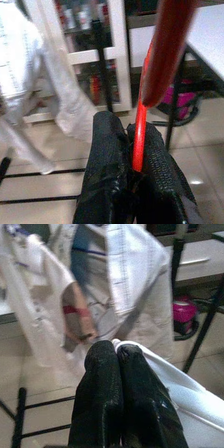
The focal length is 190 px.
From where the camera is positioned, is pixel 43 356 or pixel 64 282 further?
pixel 43 356

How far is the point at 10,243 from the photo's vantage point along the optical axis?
399 millimetres

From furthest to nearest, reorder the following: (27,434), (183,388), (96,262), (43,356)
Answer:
(27,434), (43,356), (96,262), (183,388)

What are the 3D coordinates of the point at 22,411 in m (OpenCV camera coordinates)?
(-0.437, 0.370, 0.898)

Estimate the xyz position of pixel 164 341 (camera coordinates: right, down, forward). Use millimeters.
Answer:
(157, 18, 582)

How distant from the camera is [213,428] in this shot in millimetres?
104

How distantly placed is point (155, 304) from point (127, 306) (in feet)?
0.302

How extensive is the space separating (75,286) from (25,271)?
14.8cm

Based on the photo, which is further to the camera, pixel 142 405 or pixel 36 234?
pixel 36 234

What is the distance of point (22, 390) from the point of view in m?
0.991

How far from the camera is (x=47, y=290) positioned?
40.9cm

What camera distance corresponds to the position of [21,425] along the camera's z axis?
84.6cm

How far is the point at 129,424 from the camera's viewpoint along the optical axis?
0.062m

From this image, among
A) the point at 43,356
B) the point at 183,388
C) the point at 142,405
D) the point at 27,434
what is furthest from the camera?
the point at 27,434

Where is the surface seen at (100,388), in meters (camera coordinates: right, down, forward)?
(-0.004, 0.017, 0.062)

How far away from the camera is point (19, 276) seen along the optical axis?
438mm

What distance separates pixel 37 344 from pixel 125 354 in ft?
1.853

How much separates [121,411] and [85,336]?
0.384 meters

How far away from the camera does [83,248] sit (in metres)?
0.469

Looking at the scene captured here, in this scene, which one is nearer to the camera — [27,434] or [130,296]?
[130,296]

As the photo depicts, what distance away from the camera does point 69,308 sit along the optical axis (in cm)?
39.7

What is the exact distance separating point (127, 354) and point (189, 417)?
5.7 cm

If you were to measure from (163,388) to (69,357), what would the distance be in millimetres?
478
